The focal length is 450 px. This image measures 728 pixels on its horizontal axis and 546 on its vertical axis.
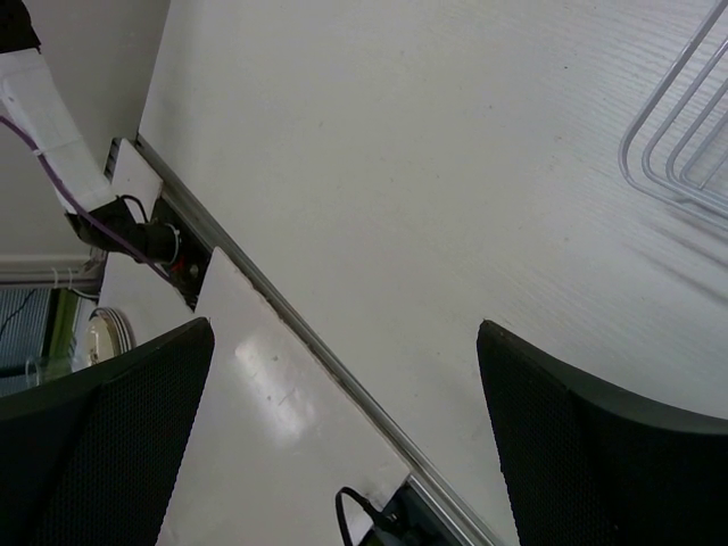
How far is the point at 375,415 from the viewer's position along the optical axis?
465 millimetres

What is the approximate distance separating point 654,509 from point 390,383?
0.40m

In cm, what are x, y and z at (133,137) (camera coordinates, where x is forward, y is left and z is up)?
(89.5, 46.8, 28.9)

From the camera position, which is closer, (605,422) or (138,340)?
(605,422)

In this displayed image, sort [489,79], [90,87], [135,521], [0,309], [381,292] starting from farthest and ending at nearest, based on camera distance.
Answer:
[0,309] → [90,87] → [381,292] → [489,79] → [135,521]

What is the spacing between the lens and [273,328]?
22.10 inches

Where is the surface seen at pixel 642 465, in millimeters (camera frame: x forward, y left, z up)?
(62, -39, -26)

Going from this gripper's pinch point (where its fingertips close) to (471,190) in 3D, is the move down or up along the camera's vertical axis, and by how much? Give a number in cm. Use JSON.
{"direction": "up", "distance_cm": 9.4}

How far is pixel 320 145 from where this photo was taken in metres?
0.51

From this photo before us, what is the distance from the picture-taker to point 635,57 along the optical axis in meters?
0.30

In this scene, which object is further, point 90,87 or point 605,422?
point 90,87

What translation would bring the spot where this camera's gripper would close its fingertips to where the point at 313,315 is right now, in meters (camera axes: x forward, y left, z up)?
(0.371, 0.053, -0.025)

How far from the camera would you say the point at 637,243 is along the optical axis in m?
0.31

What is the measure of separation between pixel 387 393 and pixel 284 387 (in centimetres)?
15.7

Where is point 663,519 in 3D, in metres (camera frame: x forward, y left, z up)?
(0.061, -0.042, -0.033)

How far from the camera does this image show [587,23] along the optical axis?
324 mm

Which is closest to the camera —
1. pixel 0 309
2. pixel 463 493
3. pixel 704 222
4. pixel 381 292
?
pixel 704 222

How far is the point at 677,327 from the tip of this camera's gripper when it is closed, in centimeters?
25.8

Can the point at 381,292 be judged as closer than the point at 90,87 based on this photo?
Yes

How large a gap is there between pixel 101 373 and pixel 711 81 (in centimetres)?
36.3

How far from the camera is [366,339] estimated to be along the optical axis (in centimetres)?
46.9

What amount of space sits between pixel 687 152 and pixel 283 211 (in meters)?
0.41

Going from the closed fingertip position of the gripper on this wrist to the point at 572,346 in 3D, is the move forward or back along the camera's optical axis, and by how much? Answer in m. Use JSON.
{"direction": "forward", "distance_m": 0.186}

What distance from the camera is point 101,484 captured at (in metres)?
0.09

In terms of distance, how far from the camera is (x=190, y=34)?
0.69 meters

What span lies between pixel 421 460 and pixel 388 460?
3.7 cm

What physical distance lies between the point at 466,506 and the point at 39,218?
931 mm
